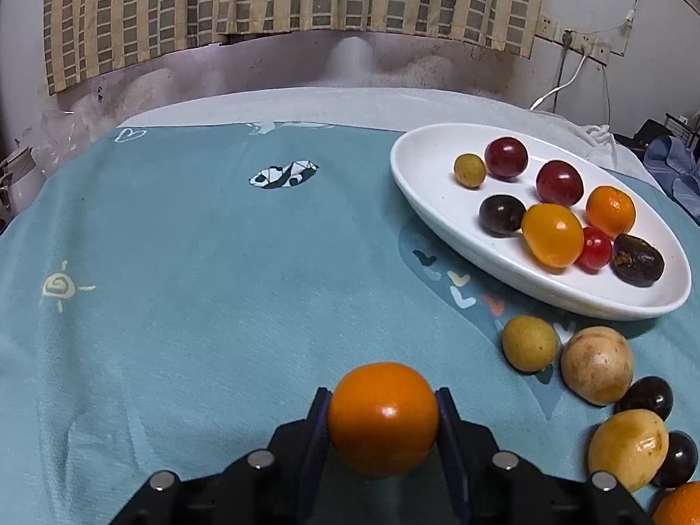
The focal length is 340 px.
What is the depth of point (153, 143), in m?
0.290
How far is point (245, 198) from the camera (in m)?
0.218
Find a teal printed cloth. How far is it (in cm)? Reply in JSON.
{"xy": [169, 307], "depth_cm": 15.1}
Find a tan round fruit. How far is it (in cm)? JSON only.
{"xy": [596, 356], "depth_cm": 12.9}
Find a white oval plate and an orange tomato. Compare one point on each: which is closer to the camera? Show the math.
White oval plate: pixel (423, 155), depth ≈ 25.3 cm
Orange tomato: pixel (382, 416), depth ≈ 9.6 cm
Comparison: 9.6 < 25.3
Answer: orange tomato
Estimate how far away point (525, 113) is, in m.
0.438
